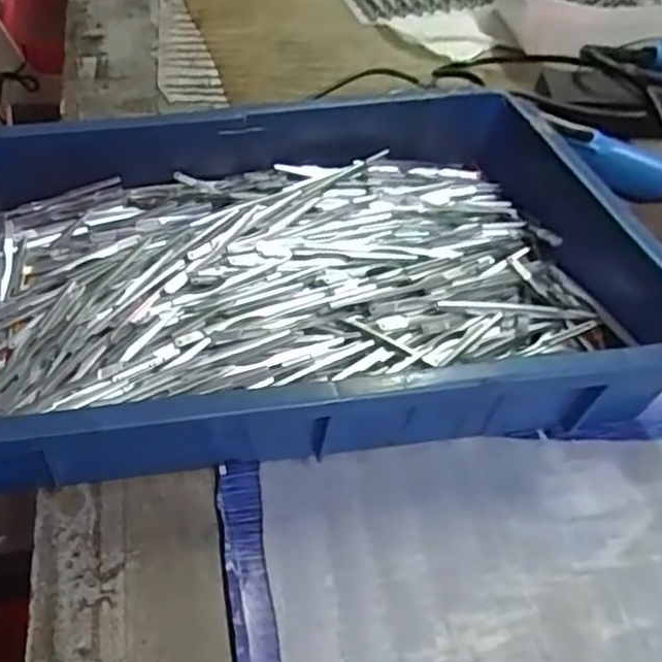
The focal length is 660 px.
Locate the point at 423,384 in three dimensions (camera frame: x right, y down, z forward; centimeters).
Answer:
(4.1, 2.7, 34.6)

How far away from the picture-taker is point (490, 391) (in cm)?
36.3

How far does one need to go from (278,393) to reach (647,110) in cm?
48.5

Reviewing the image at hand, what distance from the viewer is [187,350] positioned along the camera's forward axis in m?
0.397

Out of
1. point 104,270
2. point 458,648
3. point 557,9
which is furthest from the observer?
point 557,9

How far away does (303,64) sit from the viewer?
0.749 metres

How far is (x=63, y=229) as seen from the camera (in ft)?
1.580

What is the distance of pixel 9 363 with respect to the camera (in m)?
0.386

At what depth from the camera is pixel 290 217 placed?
1.625 feet

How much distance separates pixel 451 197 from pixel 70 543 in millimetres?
377

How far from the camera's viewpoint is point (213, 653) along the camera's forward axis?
1.005 ft

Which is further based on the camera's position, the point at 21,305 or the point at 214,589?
the point at 21,305

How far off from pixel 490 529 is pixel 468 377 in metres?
0.088

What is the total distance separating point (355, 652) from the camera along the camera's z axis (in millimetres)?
319

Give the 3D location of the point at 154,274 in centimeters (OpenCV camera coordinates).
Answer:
(-12.4, -3.9, 44.3)

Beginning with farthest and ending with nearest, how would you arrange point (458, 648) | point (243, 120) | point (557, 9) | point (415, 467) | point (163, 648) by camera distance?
1. point (557, 9)
2. point (243, 120)
3. point (415, 467)
4. point (458, 648)
5. point (163, 648)

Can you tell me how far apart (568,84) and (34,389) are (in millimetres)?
586

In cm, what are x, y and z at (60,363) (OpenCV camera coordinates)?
(-16.8, 2.0, 38.4)

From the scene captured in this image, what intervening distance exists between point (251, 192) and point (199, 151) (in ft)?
0.169

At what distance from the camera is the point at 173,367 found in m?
0.391

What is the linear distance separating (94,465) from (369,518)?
15.4cm

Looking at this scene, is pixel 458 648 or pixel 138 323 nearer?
pixel 458 648
